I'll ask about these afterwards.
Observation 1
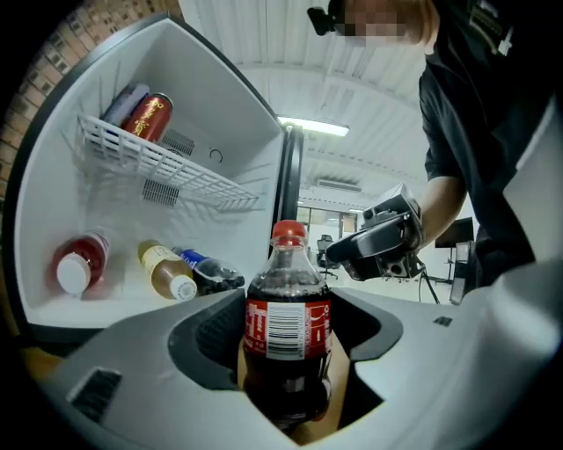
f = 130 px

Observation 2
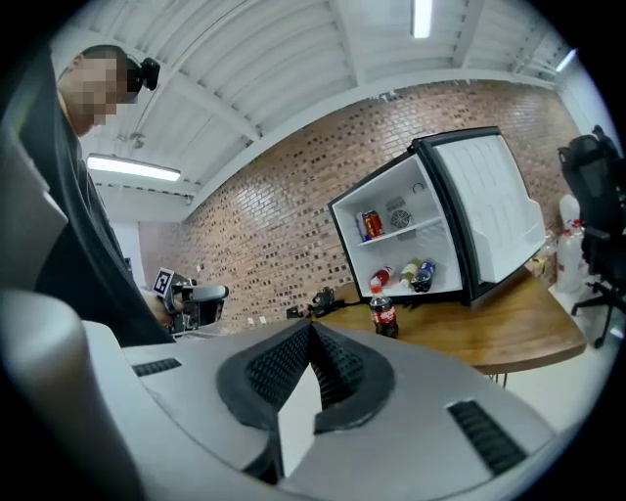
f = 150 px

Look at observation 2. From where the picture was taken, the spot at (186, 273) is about 259.2 centimetres away.
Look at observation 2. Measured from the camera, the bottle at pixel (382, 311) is 33.4 centimetres away.
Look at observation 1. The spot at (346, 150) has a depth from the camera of 252.5 centimetres.
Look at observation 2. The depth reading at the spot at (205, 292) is 27.7 centimetres.
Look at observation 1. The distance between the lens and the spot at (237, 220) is 35.1 centimetres.
